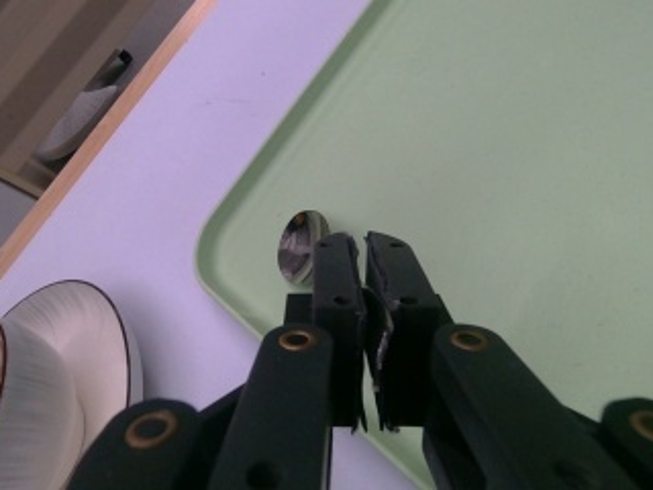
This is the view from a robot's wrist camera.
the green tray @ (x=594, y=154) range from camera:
179mm
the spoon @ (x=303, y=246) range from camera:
212mm
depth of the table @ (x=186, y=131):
332mm
